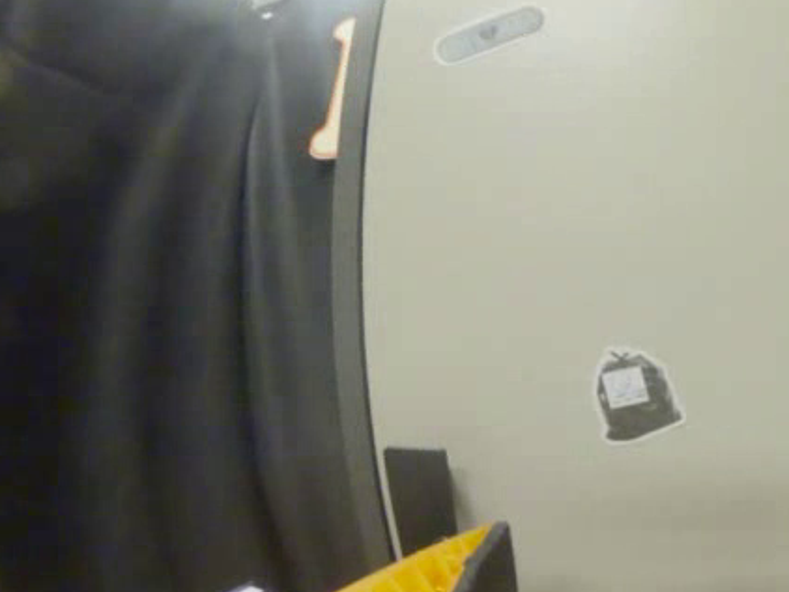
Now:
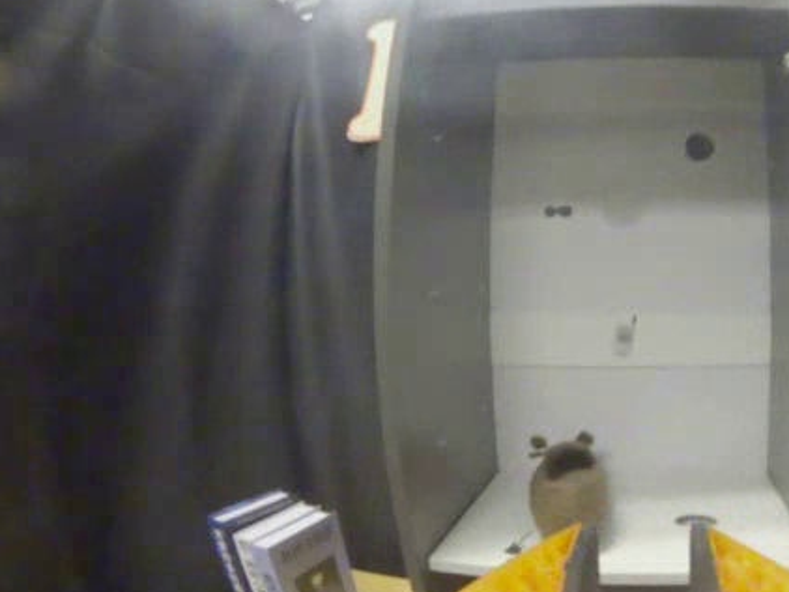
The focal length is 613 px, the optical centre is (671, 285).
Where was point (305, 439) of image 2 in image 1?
[266, 480]
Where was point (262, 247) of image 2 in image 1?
[215, 278]
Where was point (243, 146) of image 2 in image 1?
[192, 164]
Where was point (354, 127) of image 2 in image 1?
[317, 142]
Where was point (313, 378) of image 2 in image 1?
[277, 427]
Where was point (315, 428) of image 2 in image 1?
[275, 470]
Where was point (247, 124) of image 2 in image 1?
[196, 138]
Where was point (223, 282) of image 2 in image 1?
[171, 320]
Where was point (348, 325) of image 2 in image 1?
[314, 368]
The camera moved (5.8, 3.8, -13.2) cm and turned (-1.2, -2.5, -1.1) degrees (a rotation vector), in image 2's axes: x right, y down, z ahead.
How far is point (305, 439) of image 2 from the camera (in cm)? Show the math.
Same point in image 1: (266, 480)
Lens distortion: too large to triangulate
Depth by eye ~ 96.9 cm
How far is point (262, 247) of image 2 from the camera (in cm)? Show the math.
Same point in image 1: (215, 278)
Lens distortion: too large to triangulate
Depth by eye ~ 93.9 cm
